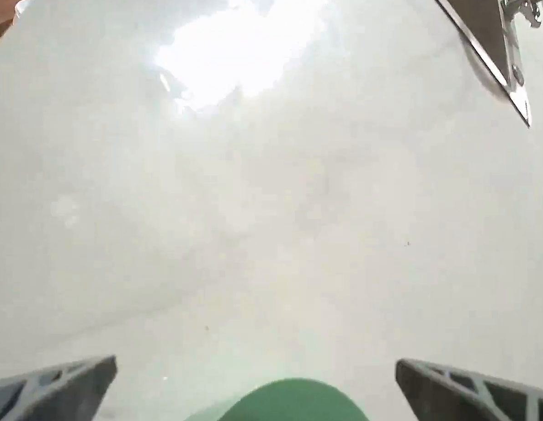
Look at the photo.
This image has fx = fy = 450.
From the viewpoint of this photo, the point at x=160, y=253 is 19.7 cm away.
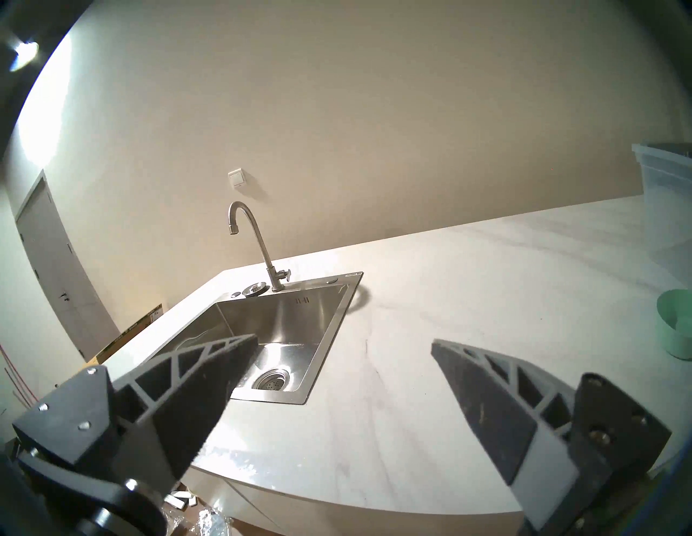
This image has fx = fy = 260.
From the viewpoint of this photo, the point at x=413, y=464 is 25.6 cm away.
